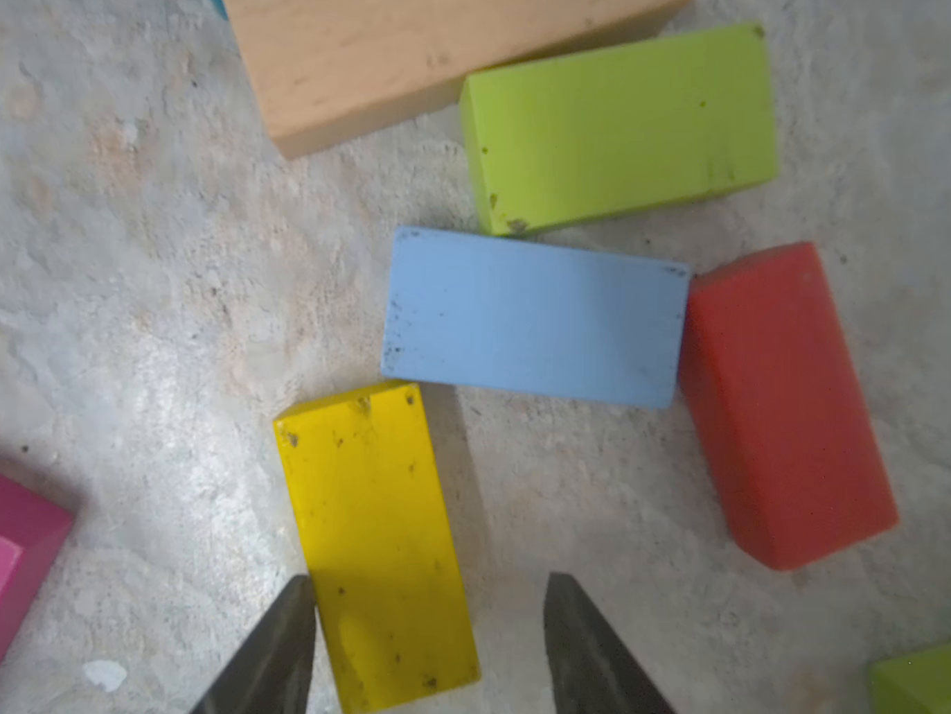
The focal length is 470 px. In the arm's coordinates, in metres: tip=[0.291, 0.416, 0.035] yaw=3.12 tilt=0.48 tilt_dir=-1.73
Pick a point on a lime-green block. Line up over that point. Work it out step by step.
Lime-green block: at (635, 126)
Spot straight below the gripper: (432, 593)
Offset right in the picture ≈ 0.039 m
Offset up in the picture ≈ 0.088 m
Picture right, in the arm's axes = (cos(yaw), sin(yaw)) = (cos(3.12), sin(3.12)) = (-1.000, 0.022)
Picture up, in the arm's axes = (-sin(yaw), cos(yaw)) = (-0.022, -1.000)
Move = offset right × picture right + offset up × picture up = 0.039 × (-1.000, 0.022) + 0.088 × (-0.022, -1.000) = (-0.041, -0.087) m
Target = tip + move = (0.291, 0.416) + (-0.041, -0.087) = (0.250, 0.329) m
Length of the move = √((-0.041)² + (-0.087)²) = 0.096 m
Lined up already (within 0.02 m)? 0.096 ≥ 0.02, so no
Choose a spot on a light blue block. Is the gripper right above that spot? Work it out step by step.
Light blue block: at (510, 314)
Spot straight below the gripper: (432, 593)
Offset right in the picture ≈ 0.015 m
Offset up in the picture ≈ 0.052 m
Picture right, in the arm's axes = (cos(yaw), sin(yaw)) = (cos(3.12), sin(3.12)) = (-1.000, 0.022)
Picture up, in the arm's axes = (-sin(yaw), cos(yaw)) = (-0.022, -1.000)
Move = offset right × picture right + offset up × picture up = 0.015 × (-1.000, 0.022) + 0.052 × (-0.022, -1.000) = (-0.016, -0.052) m
Target = tip + move = (0.291, 0.416) + (-0.016, -0.052) = (0.275, 0.364) m
Length of the move = √((-0.016)² + (-0.052)²) = 0.054 m
Lined up (within 0.02 m)? 0.054 ≥ 0.02, so no
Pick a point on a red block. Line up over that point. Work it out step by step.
Red block: at (769, 383)
Spot straight below the gripper: (432, 593)
Offset right in the picture ≈ 0.069 m
Offset up in the picture ≈ 0.041 m
Picture right, in the arm's axes = (cos(yaw), sin(yaw)) = (cos(3.12), sin(3.12)) = (-1.000, 0.022)
Picture up, in the arm's axes = (-sin(yaw), cos(yaw)) = (-0.022, -1.000)
Move = offset right × picture right + offset up × picture up = 0.069 × (-1.000, 0.022) + 0.041 × (-0.022, -1.000) = (-0.070, -0.039) m
Target = tip + move = (0.291, 0.416) + (-0.070, -0.039) = (0.221, 0.377) m
Length of the move = √((-0.070)² + (-0.039)²) = 0.080 m
Lined up already (within 0.02 m)? 0.080 ≥ 0.02, so no
